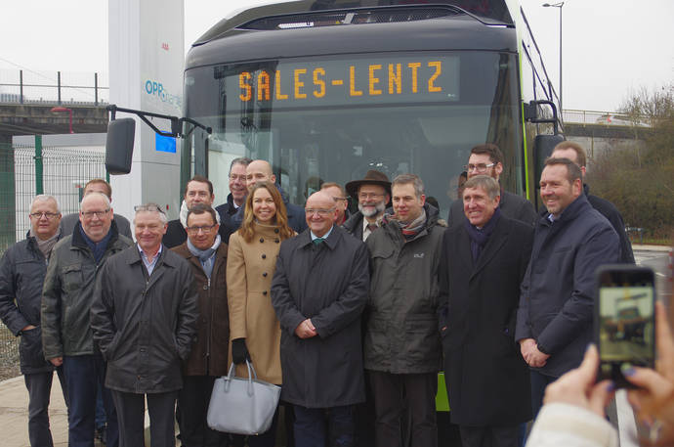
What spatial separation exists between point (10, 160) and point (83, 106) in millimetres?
25432

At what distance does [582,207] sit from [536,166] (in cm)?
145

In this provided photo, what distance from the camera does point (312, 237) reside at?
179 inches

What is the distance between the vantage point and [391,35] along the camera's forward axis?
5.45 m

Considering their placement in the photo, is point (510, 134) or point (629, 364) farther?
point (510, 134)

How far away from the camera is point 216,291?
4.66 m

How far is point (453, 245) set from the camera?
418 cm

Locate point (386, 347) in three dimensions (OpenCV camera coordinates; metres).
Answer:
(0.32, 0.81, 4.39)

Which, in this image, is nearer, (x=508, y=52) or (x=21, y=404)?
(x=508, y=52)

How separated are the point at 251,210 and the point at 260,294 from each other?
59 centimetres

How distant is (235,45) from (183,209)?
5.17 feet

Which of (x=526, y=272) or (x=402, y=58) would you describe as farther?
(x=402, y=58)

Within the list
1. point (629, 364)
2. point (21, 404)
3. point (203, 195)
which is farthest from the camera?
point (21, 404)

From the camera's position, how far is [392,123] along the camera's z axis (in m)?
5.39

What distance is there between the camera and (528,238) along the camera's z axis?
4.08m

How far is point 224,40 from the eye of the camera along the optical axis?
5.95 meters

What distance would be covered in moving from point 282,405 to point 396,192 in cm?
185

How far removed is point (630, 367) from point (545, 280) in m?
2.79

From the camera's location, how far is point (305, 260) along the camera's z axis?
4.48 meters

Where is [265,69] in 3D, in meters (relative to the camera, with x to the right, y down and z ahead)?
(-0.61, -1.30, 5.69)

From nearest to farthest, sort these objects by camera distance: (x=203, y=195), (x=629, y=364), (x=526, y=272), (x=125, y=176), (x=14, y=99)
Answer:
(x=629, y=364) < (x=526, y=272) < (x=203, y=195) < (x=125, y=176) < (x=14, y=99)

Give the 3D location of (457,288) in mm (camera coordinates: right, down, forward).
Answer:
(737, 394, 4098)

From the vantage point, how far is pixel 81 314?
4676mm
